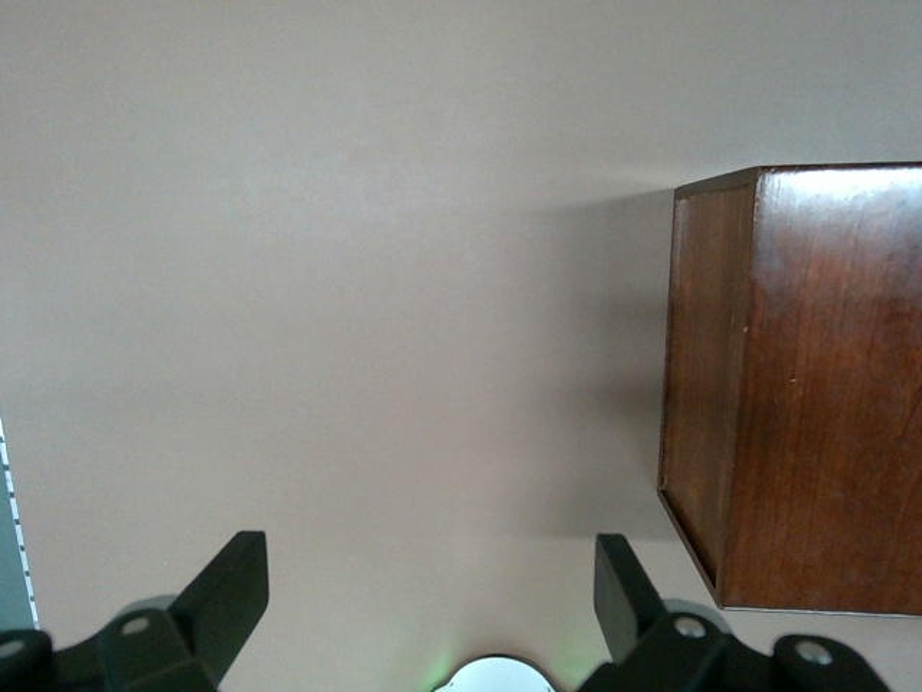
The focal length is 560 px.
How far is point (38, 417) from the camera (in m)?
0.706
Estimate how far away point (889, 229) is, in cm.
37.8
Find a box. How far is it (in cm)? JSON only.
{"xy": [808, 391], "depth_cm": 40.5}
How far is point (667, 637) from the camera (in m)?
0.102
